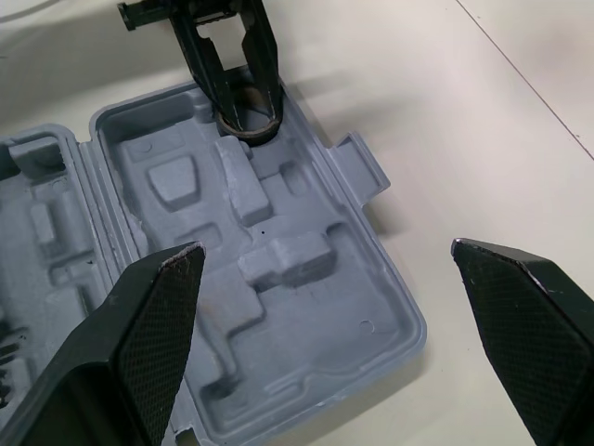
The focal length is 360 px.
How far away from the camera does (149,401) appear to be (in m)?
0.065

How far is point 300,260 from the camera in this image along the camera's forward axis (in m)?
0.196

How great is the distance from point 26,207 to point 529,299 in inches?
9.37

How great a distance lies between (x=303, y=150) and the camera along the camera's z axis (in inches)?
8.87

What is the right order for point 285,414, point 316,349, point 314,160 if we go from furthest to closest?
1. point 314,160
2. point 316,349
3. point 285,414

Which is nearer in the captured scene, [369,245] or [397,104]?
[369,245]

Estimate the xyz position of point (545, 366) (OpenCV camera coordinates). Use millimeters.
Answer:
(45, 26, 66)

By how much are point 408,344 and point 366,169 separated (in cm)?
9.4

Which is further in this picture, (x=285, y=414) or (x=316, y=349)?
(x=316, y=349)

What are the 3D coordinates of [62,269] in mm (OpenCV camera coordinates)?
(-124, 25, 188)

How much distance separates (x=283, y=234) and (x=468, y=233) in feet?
0.380

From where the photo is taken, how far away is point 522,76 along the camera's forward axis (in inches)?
11.43

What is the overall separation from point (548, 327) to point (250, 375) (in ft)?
0.468

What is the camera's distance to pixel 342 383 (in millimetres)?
168

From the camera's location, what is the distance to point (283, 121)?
9.13 inches

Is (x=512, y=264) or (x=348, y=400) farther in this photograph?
(x=348, y=400)

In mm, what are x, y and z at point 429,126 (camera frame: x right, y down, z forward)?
(92, -68, 257)

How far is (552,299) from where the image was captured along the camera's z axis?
0.209ft

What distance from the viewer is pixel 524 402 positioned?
0.073m

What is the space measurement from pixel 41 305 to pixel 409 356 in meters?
0.187

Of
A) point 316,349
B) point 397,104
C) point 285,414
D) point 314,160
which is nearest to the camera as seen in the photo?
point 285,414

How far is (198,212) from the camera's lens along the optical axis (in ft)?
0.685
